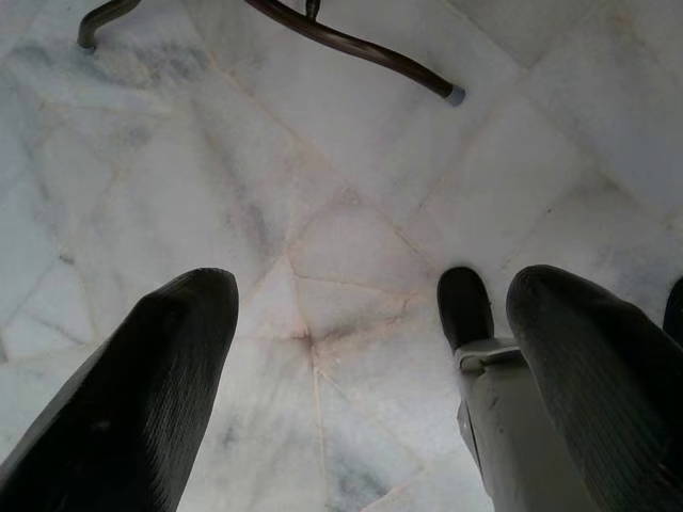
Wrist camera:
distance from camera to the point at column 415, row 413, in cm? The point at column 415, row 413 sits about 67.1 centimeters away.
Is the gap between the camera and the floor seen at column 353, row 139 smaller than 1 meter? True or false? True
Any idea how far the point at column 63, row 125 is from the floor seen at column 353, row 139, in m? 0.537 meters
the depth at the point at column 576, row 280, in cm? Close to 8.7 centimeters.
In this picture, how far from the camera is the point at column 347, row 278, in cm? Around 68.4 centimeters.
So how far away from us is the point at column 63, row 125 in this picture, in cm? Estimated at 78.2 centimeters.
